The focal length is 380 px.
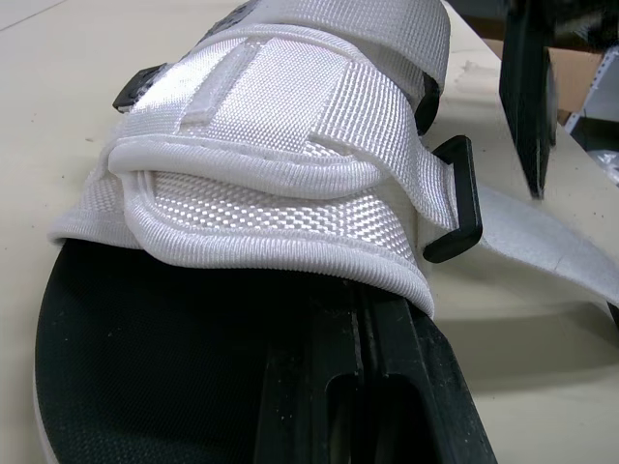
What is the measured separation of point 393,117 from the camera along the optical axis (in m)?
0.084

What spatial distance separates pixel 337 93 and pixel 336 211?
1.14 inches

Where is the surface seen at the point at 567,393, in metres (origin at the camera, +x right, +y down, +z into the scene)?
(0.073, 0.046, 0.107)

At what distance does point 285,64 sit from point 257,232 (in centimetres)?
4.4

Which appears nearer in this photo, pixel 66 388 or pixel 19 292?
pixel 66 388

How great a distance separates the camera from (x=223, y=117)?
72 millimetres

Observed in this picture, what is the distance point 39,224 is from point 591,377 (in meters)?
0.187

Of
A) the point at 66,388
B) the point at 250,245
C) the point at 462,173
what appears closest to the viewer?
the point at 250,245

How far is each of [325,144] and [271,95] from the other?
1.7 centimetres

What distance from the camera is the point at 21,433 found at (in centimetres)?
8.2

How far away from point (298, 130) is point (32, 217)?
0.119 m

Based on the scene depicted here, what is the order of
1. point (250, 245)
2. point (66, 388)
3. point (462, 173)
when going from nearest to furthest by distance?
point (250, 245) < point (66, 388) < point (462, 173)

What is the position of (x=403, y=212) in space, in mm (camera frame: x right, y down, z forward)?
(20, -5, 81)

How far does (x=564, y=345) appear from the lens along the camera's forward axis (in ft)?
0.391

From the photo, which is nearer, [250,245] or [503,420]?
[250,245]

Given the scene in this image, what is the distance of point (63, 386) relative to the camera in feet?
0.267

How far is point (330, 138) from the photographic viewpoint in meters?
0.070

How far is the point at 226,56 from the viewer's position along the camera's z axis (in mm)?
88

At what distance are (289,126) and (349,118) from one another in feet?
0.042

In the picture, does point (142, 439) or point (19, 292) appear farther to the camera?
point (19, 292)

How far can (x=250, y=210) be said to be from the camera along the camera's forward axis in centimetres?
6.5

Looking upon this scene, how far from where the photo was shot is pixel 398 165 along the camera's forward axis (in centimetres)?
7.6

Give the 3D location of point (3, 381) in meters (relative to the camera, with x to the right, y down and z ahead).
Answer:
(-0.074, 0.035, 0.089)
